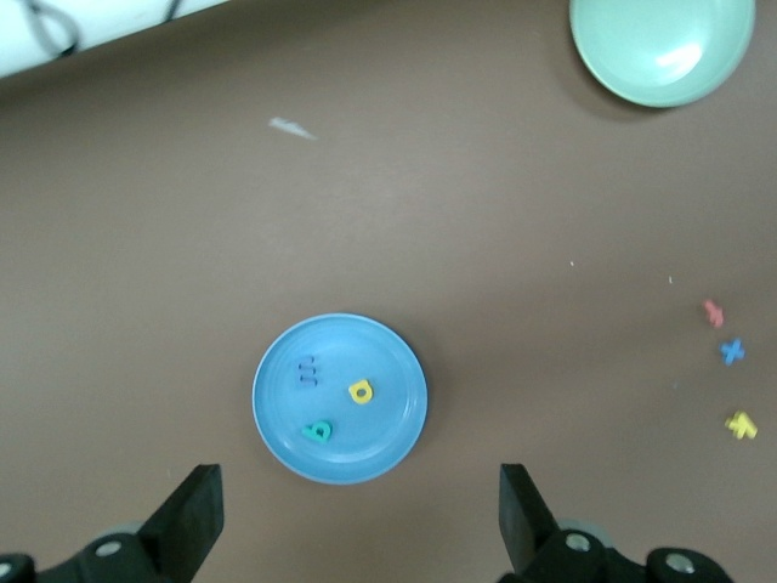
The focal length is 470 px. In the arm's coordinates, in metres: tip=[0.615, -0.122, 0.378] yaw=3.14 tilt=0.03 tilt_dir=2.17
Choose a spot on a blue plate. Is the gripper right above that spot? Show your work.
Blue plate: pixel (379, 440)
Where the gripper would land: (377, 312)
Error right in the picture ≈ -0.002 m
Error up in the picture ≈ -0.151 m
Picture right, in the arm's axes = (cos(yaw), sin(yaw)) = (cos(3.14), sin(3.14)) = (-1.000, 0.002)
Picture up, in the arm's axes = (-sin(yaw), cos(yaw)) = (-0.002, -1.000)
Move = error right × picture right + error up × picture up = -0.002 × (-1.000, 0.002) + (-0.151) × (-0.002, -1.000) = (0.002, 0.151) m
New position = tip + move = (0.615, -0.122) + (0.002, 0.151) = (0.617, 0.029) m
Distance to move = √(0.002² + 0.151²) = 0.151 m
Lined up (within 0.02 m)? 0.151 ≥ 0.02, so no
